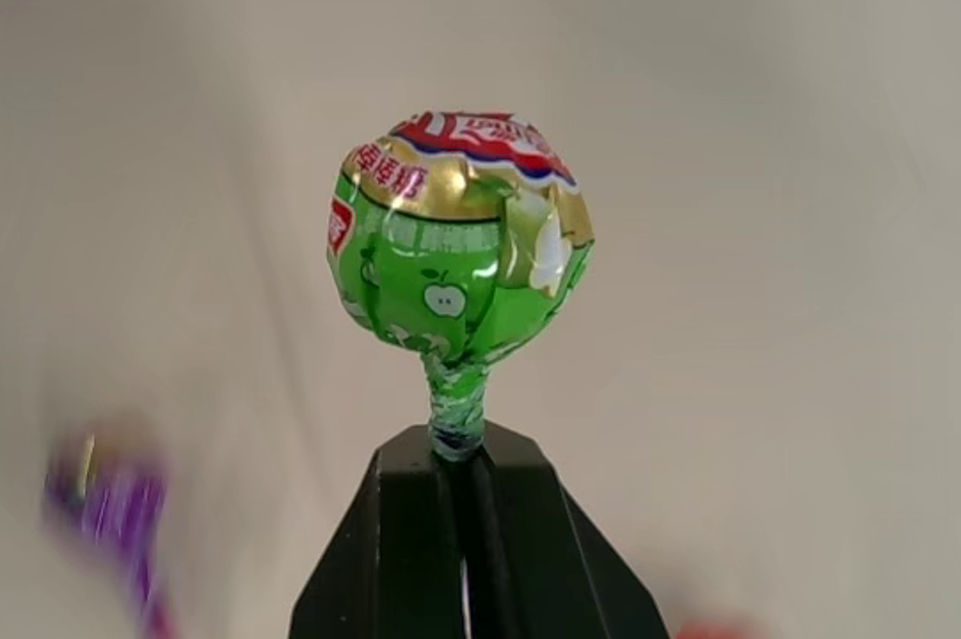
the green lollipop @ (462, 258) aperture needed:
3 centimetres.
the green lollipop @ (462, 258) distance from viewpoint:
7 centimetres.
